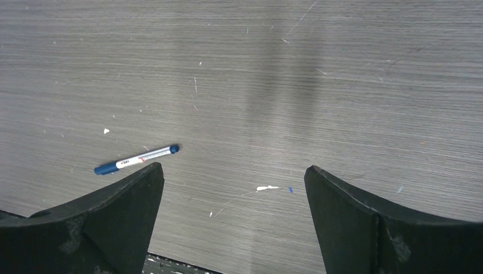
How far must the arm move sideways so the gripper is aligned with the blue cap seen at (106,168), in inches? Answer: left: 7.3 inches
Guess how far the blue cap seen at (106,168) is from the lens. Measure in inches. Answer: 13.7 inches
